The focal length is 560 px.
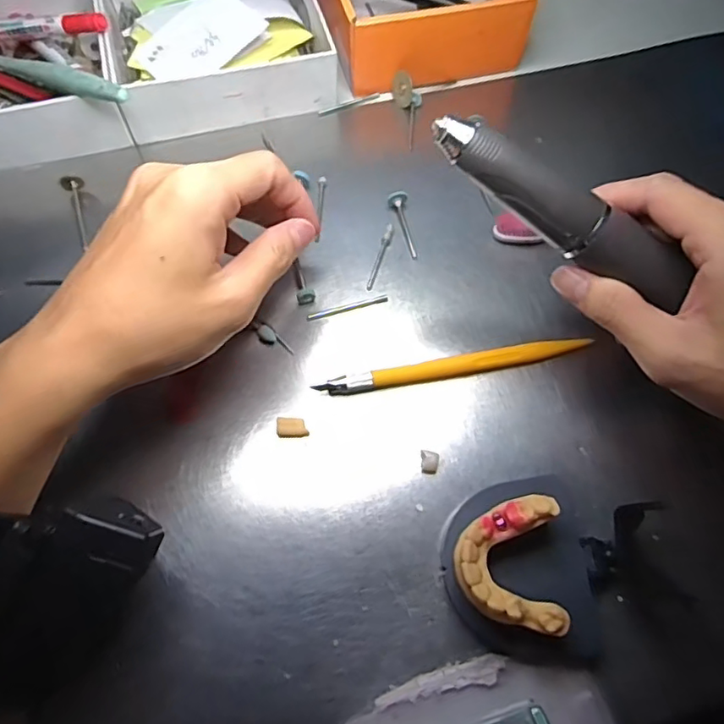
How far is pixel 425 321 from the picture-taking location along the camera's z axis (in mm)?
298

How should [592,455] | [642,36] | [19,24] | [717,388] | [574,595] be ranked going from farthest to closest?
1. [642,36]
2. [19,24]
3. [592,455]
4. [574,595]
5. [717,388]

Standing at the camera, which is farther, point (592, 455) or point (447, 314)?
point (447, 314)

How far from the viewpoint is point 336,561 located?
24.9cm

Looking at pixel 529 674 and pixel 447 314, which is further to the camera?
pixel 447 314

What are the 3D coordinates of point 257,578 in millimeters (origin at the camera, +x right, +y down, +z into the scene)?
(-46, 95, 246)

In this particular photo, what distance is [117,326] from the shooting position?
0.192 metres

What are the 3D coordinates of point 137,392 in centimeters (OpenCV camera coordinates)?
(-11.3, 1.6, 28.5)

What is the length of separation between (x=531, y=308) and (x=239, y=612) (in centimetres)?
20.5

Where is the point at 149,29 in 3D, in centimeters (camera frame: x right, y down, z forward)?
(-13.5, -21.1, 35.8)

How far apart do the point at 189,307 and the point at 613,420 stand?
0.204 meters

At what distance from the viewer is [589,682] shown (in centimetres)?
23.1

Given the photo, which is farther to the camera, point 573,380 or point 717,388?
point 573,380

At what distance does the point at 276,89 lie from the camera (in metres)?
0.343

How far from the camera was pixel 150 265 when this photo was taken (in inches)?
7.80

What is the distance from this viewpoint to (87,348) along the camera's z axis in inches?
7.47

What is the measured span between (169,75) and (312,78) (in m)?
0.088

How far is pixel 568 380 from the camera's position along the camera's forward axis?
283mm

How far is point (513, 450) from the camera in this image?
0.270 meters

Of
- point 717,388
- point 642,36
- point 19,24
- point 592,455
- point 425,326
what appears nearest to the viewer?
point 717,388

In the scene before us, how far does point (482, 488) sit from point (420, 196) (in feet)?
0.562

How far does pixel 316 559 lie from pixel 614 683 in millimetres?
136

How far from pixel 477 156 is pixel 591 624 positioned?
19.6cm
